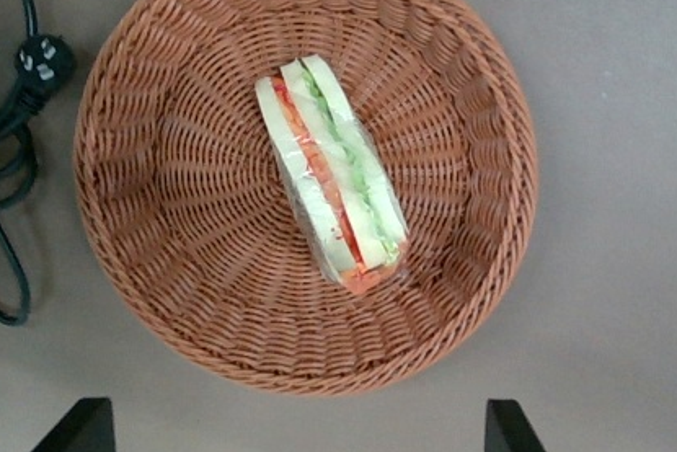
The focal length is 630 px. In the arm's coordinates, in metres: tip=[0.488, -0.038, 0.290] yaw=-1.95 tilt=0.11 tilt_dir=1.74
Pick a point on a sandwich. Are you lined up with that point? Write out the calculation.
Sandwich: at (333, 173)
Spot straight below the gripper: (357, 233)
Offset right in the image ≈ -0.015 m
Offset up in the image ≈ 0.027 m
Image right, in the arm's axes = (cos(yaw), sin(yaw)) = (cos(-1.95), sin(-1.95)) = (-0.370, -0.929)
Image up, in the arm's axes = (-sin(yaw), cos(yaw)) = (0.929, -0.370)
Move = offset right × image right + offset up × image up = -0.015 × (-0.370, -0.929) + 0.027 × (0.929, -0.370) = (0.031, 0.004) m
New position = tip + move = (0.488, -0.038) + (0.031, 0.004) = (0.519, -0.034) m
Length of the move = √(0.031² + 0.004²) = 0.031 m
Lined up (within 0.02 m)? 0.031 ≥ 0.02, so no
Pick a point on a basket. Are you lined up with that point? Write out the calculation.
Basket: at (185, 296)
Spot straight below the gripper: (357, 233)
Offset right in the image ≈ -0.130 m
Offset up in the image ≈ -0.072 m
Image right, in the arm's axes = (cos(yaw), sin(yaw)) = (cos(-1.95), sin(-1.95)) = (-0.370, -0.929)
Image up, in the arm's axes = (-sin(yaw), cos(yaw)) = (0.929, -0.370)
Move = offset right × image right + offset up × image up = -0.130 × (-0.370, -0.929) + (-0.072) × (0.929, -0.370) = (-0.019, 0.147) m
New position = tip + move = (0.488, -0.038) + (-0.019, 0.147) = (0.469, 0.109) m
Length of the move = √((-0.019)² + 0.147²) = 0.148 m
Lined up (within 0.02 m)? 0.148 ≥ 0.02, so no
